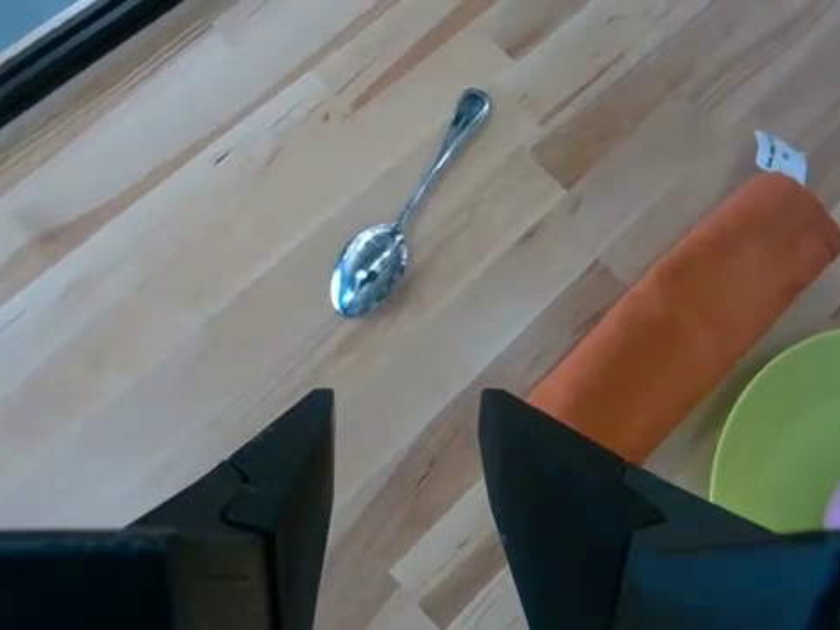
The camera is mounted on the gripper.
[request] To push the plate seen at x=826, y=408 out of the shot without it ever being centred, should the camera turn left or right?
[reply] left
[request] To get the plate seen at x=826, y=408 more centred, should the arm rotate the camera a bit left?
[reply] no
